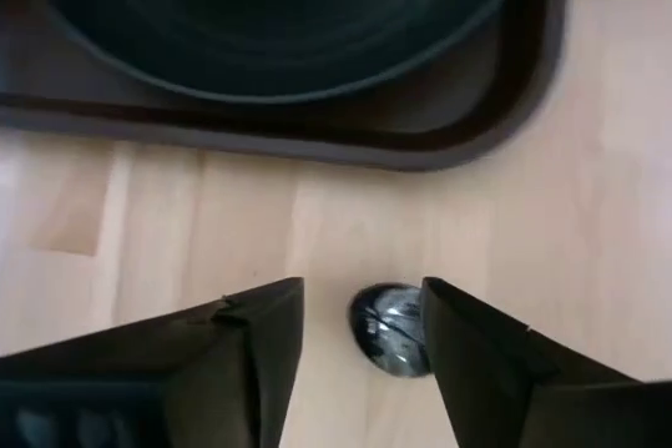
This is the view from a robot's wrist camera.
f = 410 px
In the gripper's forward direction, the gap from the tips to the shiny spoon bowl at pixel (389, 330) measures 0.044 m.
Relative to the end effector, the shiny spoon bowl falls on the right.
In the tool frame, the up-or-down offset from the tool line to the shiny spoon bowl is 0.040 m down.
